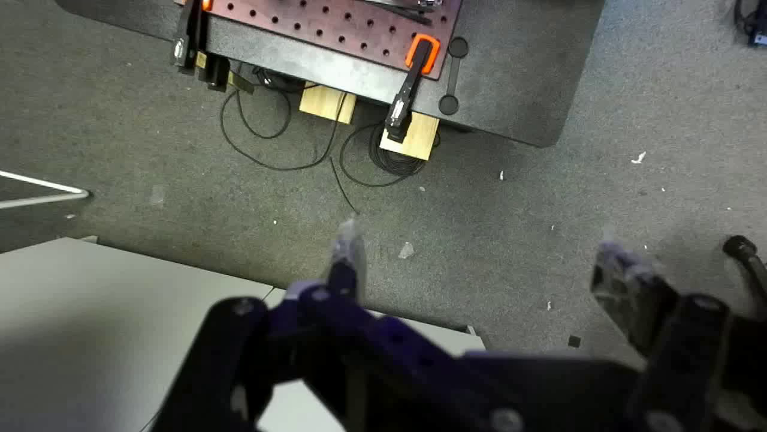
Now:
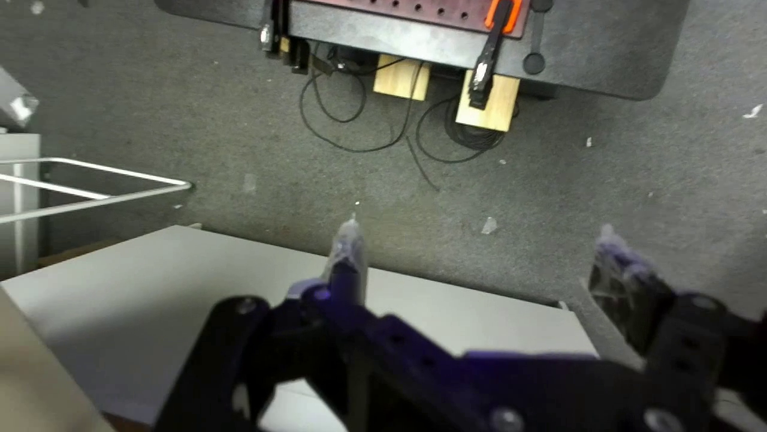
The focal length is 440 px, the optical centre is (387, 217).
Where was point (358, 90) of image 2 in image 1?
[283, 107]
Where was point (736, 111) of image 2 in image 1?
[625, 156]
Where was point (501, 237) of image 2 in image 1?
[417, 262]
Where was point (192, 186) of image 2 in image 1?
[89, 195]
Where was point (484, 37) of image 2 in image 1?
[403, 75]
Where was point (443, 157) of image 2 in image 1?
[365, 181]
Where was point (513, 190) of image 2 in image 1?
[431, 217]
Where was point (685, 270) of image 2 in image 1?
[580, 298]
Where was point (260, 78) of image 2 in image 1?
[178, 85]
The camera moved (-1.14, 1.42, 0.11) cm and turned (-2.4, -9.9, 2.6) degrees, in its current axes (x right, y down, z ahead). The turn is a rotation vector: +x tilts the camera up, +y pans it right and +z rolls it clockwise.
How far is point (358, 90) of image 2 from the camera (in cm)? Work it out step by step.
Match in image 1: (283, 107)
Lens distortion: small
Without the rotation = (283, 107) rotated by (2.4, 9.9, -2.6) degrees = (355, 93)
Parallax in x = 355 − 358 = -3 px, too small to triangulate
Depth ≈ 151.9 cm
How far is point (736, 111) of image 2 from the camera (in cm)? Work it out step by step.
Match in image 1: (625, 156)
Lens distortion: small
Without the rotation = (625, 156) rotated by (2.4, 9.9, -2.6) degrees = (733, 114)
Parallax in x = 733 − 736 = -3 px, too small to triangulate
Depth ≈ 133.6 cm
